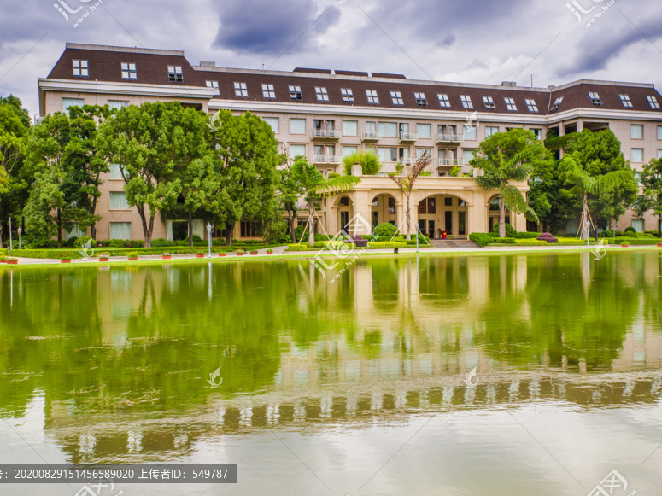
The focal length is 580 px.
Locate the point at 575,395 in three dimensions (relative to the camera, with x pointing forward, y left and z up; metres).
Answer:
(6.80, -2.88, -1.74)

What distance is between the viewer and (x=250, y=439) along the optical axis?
5.72 meters

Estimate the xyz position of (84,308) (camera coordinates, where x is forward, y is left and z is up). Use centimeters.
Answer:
(1498, 629, -155)

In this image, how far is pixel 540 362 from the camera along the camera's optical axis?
27.4ft

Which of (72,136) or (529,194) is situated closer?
(72,136)

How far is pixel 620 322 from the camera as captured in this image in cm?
1147

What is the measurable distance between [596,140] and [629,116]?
11.0 meters

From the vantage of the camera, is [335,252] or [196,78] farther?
[196,78]

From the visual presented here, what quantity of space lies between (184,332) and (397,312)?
4850 mm

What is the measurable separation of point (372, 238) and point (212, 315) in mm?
34520

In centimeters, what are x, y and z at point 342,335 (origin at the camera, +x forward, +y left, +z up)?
(1066, -22, -161)

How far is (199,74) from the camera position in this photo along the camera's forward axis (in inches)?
2240

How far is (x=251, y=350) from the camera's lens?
31.1 feet

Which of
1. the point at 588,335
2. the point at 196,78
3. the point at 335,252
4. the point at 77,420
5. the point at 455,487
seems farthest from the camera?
the point at 196,78

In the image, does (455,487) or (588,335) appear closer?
(455,487)

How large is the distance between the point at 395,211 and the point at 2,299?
42.5 meters

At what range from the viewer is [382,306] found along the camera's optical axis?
14.4m

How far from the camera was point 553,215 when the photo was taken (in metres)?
57.5

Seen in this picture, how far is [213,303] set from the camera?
50.5 feet

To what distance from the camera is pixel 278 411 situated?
21.3ft

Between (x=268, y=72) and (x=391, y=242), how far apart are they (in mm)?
25355

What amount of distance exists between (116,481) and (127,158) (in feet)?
121

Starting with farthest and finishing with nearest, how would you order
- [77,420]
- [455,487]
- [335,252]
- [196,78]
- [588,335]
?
[196,78] > [335,252] > [588,335] > [77,420] > [455,487]
